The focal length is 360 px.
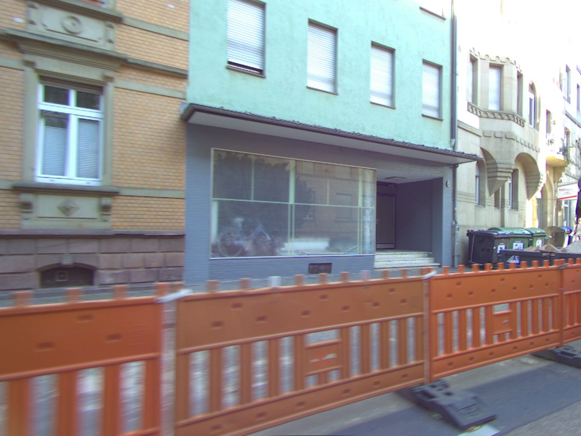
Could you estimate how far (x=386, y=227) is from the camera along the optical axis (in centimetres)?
1419

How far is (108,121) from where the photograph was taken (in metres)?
7.65

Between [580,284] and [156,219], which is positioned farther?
[156,219]

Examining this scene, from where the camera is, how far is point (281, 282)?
891 centimetres

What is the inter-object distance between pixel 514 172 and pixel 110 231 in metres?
16.9

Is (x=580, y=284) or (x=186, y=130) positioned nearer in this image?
(x=580, y=284)

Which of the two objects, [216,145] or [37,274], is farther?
[216,145]

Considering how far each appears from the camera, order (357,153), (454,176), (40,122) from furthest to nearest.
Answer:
(454,176) > (357,153) > (40,122)

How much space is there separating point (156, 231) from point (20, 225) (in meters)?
2.33

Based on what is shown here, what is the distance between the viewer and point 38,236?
7.12 meters

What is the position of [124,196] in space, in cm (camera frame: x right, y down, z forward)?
(-349, -44, 781)

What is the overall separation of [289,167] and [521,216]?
13.6 m

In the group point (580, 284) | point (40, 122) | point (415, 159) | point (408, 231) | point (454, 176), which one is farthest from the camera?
point (408, 231)

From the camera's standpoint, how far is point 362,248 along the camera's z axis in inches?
430

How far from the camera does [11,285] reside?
22.8 ft

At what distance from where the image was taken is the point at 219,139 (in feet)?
28.5

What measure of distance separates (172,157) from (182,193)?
2.60 ft

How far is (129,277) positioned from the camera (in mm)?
7824

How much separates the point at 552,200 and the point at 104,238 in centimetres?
2440

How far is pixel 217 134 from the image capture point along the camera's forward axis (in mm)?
8693

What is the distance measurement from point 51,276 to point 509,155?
1572 centimetres

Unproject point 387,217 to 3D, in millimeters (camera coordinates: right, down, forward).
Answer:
(3952, -33, 14221)

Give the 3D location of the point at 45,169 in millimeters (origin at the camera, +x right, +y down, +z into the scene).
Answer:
(-4874, -935, 7510)
